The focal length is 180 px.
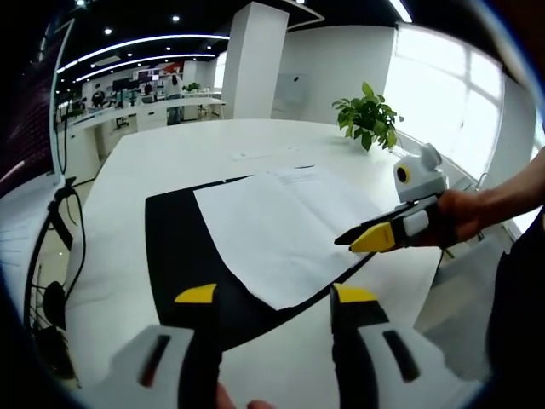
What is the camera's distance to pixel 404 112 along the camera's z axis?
1.708m

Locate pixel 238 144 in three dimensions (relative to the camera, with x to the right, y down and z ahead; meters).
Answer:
(-0.136, -0.223, 0.631)

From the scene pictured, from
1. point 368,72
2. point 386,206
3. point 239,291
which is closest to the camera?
point 239,291

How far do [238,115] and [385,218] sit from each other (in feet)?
9.515

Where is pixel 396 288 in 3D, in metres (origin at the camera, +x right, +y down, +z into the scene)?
(0.203, 0.140, 0.225)

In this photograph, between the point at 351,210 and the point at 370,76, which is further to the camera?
the point at 370,76

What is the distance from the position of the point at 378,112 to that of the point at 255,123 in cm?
71.0

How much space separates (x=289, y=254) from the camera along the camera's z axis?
259 millimetres

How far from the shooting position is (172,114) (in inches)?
137.98

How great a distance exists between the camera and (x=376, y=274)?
0.814 ft

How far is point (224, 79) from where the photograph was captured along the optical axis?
2.473m

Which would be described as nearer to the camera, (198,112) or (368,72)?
(368,72)

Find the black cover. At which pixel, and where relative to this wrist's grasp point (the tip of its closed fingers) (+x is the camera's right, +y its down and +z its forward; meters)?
(170, 247), offset (-0.162, 0.007, 0.120)

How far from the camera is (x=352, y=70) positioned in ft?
6.510

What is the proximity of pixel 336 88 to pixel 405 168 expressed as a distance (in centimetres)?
290.3

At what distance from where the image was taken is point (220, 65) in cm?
522.3

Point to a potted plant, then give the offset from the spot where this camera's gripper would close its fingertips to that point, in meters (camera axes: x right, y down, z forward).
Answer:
(369,116), offset (0.487, -0.517, 0.642)

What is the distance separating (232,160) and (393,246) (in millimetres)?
459

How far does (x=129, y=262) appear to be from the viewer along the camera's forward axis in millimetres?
192
